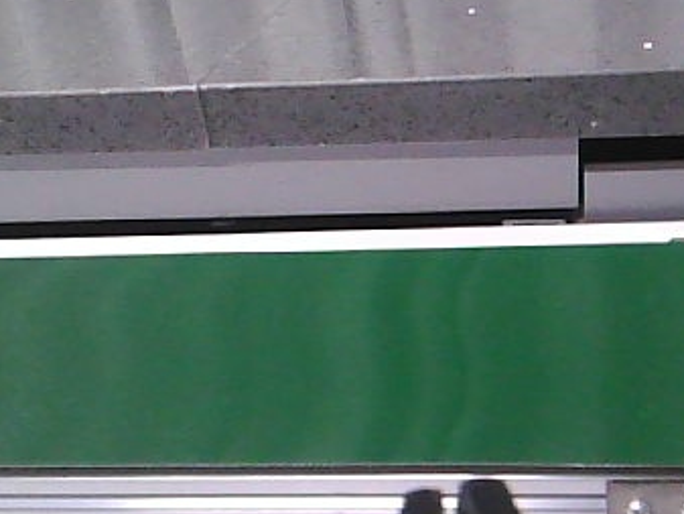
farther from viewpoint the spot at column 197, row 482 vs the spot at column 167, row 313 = The spot at column 167, row 313
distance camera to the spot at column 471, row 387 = 33.2 centimetres
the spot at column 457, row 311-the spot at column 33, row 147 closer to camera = The spot at column 457, row 311
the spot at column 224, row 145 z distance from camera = 61.0 centimetres
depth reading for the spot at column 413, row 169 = 60.6 centimetres
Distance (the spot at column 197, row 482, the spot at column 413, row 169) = 33.1 centimetres
